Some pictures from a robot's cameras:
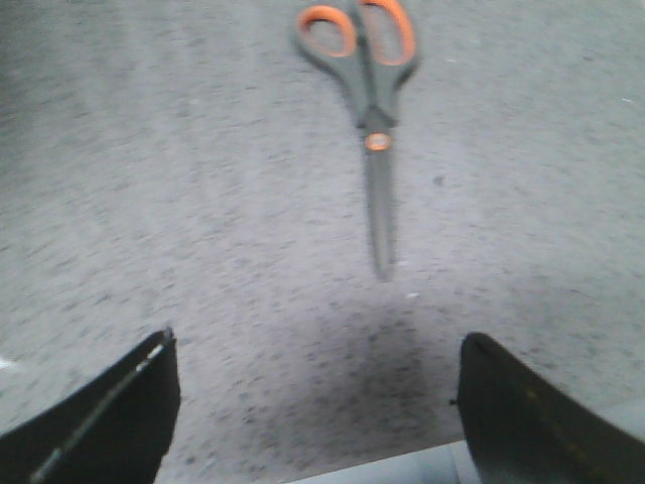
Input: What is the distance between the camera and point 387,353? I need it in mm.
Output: 245
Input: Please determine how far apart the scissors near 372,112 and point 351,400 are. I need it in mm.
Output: 162
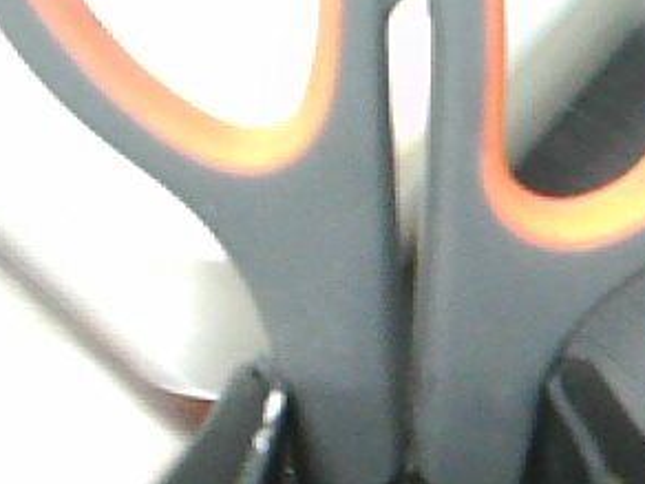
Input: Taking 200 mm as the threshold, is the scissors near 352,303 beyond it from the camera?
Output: no
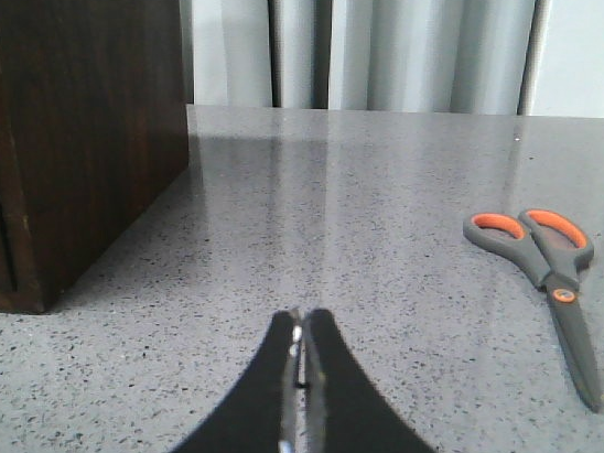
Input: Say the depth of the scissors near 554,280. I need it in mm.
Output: 314
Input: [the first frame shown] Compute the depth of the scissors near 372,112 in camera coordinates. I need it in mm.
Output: 293
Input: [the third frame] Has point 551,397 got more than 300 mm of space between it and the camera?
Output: no
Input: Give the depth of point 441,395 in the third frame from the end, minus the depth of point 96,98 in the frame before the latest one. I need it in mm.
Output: 137
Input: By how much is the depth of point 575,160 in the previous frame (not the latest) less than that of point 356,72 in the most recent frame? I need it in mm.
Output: 213
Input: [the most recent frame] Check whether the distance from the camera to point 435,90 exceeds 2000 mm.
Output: no
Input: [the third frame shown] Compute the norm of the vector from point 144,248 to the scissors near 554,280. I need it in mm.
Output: 253
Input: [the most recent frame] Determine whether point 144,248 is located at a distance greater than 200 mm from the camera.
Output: yes
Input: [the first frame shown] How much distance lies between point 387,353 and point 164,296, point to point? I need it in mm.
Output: 114
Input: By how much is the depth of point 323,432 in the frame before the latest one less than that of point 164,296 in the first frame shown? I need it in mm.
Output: 138
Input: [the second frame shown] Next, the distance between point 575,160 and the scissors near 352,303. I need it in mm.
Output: 414
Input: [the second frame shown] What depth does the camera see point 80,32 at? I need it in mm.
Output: 101
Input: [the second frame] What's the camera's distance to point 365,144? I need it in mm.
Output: 98
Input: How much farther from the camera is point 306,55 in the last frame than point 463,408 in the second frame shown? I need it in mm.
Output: 601
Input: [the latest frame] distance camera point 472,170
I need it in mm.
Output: 512
